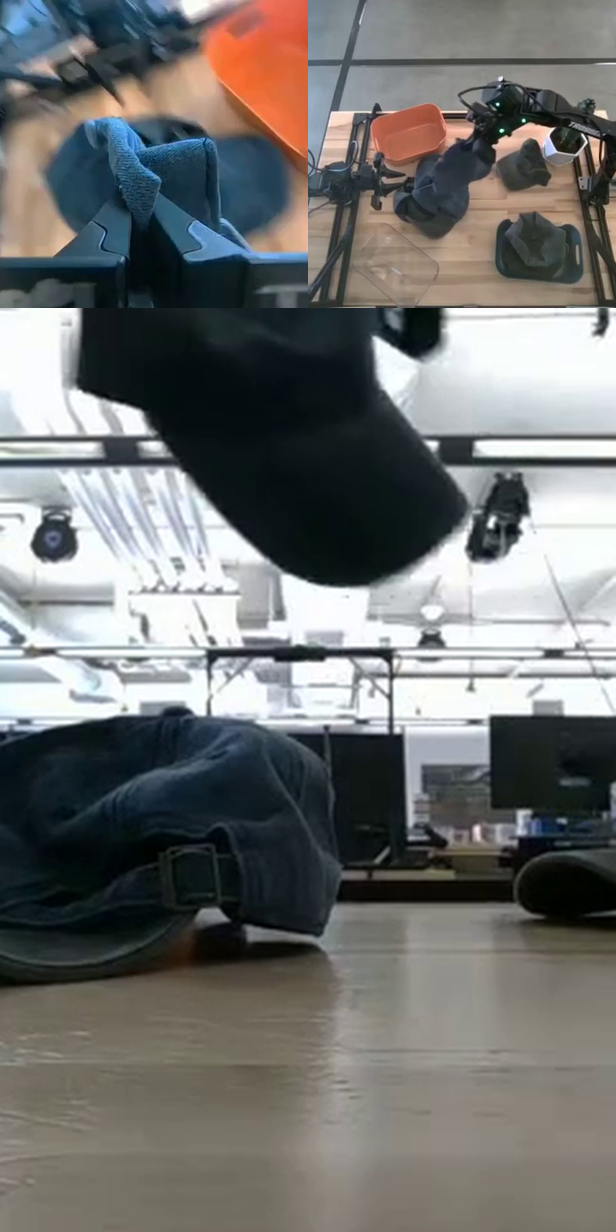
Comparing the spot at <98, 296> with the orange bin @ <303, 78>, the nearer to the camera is the spot at <98, 296>.
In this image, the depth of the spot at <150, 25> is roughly 572 millimetres.
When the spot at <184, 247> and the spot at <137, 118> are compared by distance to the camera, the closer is the spot at <184, 247>.
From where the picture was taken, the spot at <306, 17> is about 481 millimetres away.
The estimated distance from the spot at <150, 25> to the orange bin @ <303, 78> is 296 millimetres.
